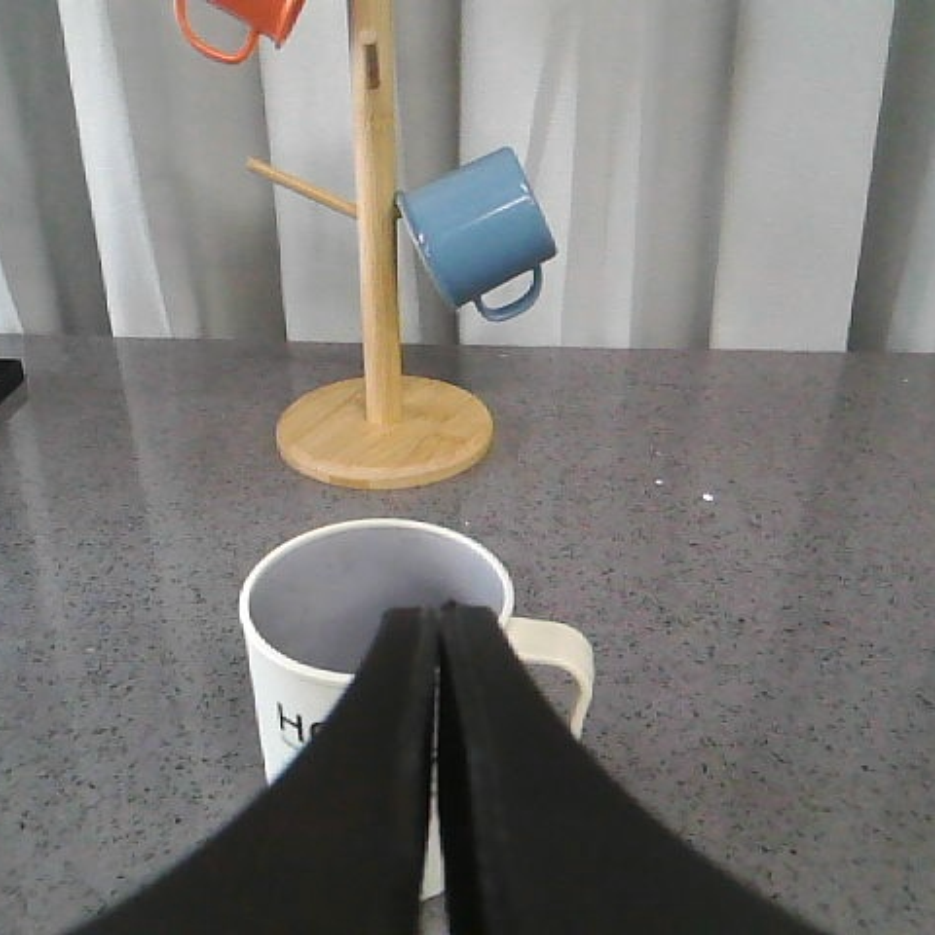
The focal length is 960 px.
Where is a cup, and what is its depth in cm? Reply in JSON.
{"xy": [476, 224], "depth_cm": 51.0}
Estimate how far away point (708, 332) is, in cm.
70.6
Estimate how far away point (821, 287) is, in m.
0.669
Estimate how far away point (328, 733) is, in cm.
8.3
